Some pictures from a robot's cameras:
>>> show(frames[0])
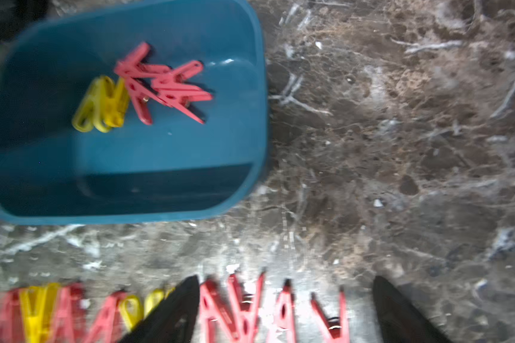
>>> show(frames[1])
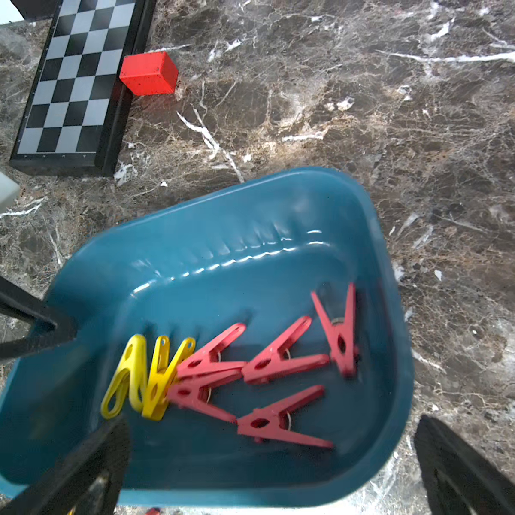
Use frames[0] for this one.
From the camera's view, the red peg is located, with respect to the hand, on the left.
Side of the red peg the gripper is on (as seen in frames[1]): left
